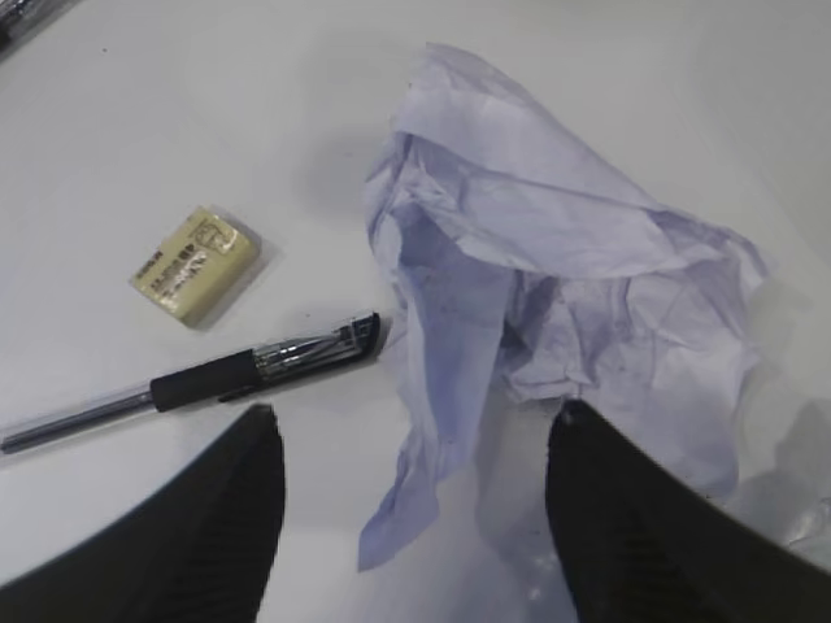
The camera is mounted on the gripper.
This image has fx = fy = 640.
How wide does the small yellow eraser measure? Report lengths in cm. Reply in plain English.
The span of the small yellow eraser from edge to edge is 3.2 cm.

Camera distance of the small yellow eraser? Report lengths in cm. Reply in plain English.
In camera coordinates, the small yellow eraser has a depth of 19.2 cm.

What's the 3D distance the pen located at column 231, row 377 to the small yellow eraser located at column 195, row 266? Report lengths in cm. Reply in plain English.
distance from the pen located at column 231, row 377 to the small yellow eraser located at column 195, row 266 is roughly 3.6 cm

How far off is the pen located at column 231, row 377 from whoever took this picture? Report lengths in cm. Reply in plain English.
Along the camera's viewing axis, the pen located at column 231, row 377 is 18.4 cm out.

